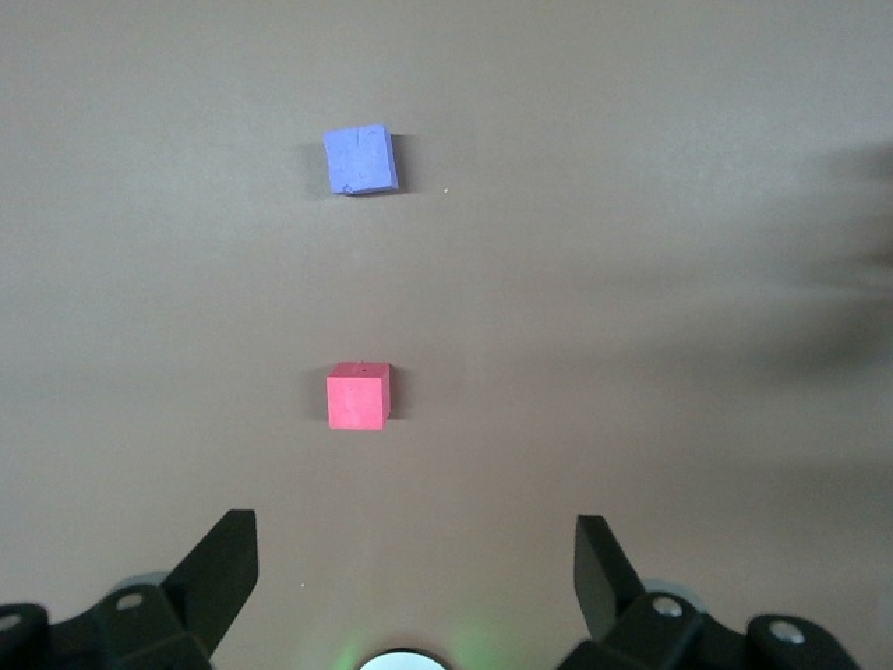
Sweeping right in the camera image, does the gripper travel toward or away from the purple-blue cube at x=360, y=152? away from
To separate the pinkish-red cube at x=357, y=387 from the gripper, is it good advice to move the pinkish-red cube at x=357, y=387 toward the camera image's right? no
